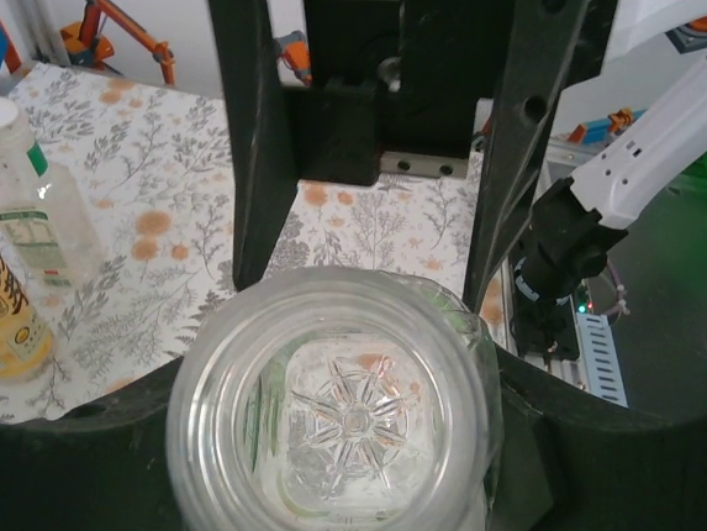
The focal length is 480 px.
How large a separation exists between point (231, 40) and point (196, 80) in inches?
27.19

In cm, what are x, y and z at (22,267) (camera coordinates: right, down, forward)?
(-35.2, 0.2, 50.8)

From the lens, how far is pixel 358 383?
0.286 feet

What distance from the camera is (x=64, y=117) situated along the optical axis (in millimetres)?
654

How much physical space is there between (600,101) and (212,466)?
0.820 metres

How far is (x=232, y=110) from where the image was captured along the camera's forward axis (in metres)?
0.182

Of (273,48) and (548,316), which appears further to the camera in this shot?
(548,316)

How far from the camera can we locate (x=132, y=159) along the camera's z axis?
0.625m

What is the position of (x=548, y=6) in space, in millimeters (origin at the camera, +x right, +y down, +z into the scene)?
(60, -80, 147)

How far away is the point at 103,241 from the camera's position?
544 mm

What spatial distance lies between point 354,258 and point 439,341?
49.6cm

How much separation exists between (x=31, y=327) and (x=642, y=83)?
2.697 feet

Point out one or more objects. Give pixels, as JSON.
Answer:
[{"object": "slim clear plastic bottle", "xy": [35, 210]}]

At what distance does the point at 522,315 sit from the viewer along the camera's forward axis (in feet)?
1.829

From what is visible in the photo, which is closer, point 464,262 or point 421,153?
point 421,153

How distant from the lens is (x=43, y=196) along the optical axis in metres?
0.407

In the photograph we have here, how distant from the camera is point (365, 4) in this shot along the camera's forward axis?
0.615ft

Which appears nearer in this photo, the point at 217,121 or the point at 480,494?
the point at 480,494
